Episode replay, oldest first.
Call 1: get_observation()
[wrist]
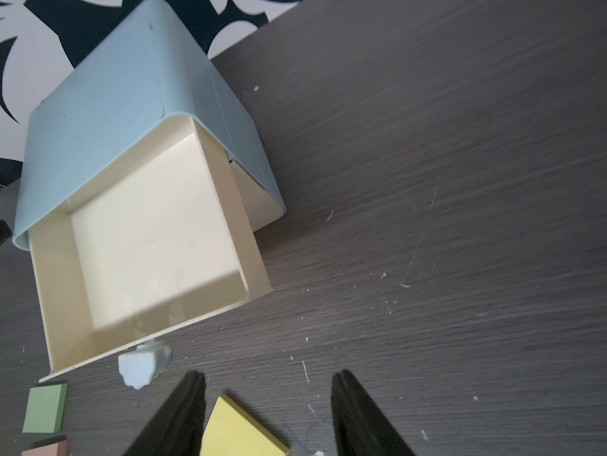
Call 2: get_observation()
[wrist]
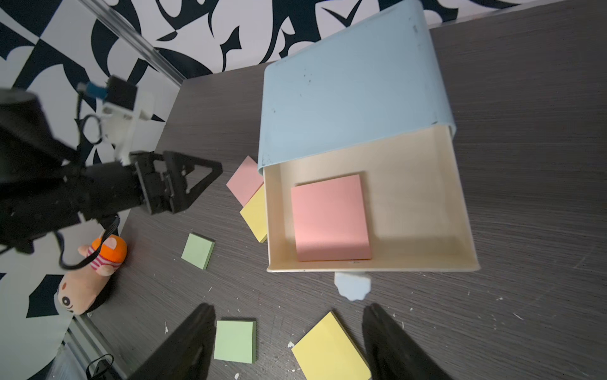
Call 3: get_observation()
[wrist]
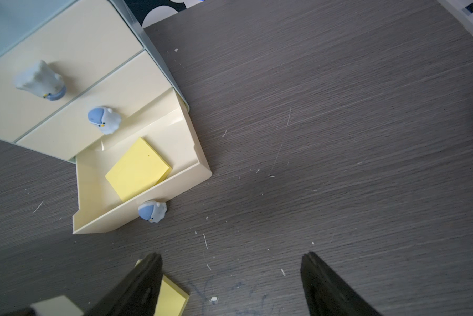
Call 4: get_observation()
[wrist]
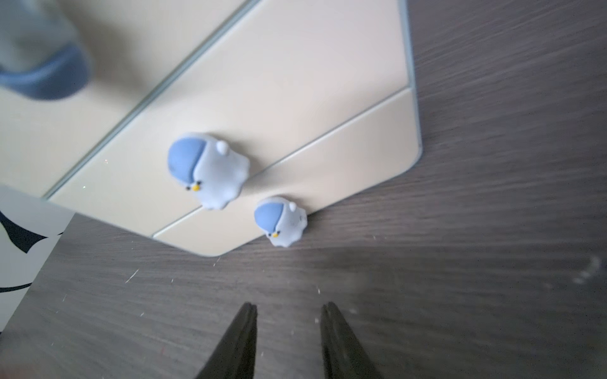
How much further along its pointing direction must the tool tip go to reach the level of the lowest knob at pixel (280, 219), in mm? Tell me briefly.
Something like 35 millimetres.

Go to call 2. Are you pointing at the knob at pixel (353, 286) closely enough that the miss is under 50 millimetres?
No

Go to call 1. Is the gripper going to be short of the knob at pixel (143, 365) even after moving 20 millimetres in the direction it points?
Yes

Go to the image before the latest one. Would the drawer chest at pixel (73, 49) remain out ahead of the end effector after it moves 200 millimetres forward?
No

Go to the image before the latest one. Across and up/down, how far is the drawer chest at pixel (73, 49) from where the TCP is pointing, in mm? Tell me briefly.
That's 139 millimetres to the left and 99 millimetres up.

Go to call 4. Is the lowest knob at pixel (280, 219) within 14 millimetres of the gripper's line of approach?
No

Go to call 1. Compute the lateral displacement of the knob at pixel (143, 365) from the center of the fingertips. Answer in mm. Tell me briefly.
I'd say 79 millimetres to the left.

